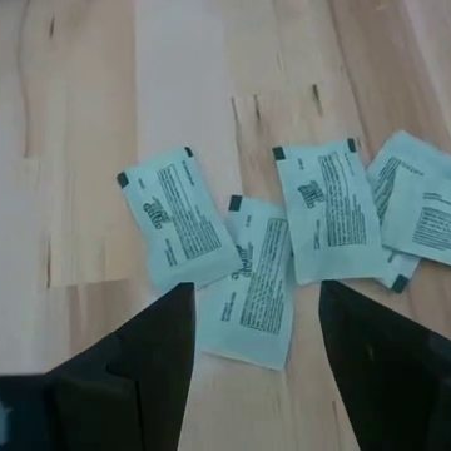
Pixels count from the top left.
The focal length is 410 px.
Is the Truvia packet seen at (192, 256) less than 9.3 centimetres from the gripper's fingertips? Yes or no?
Yes.

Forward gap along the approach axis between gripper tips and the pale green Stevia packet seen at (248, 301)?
Approximately 3.4 centimetres.

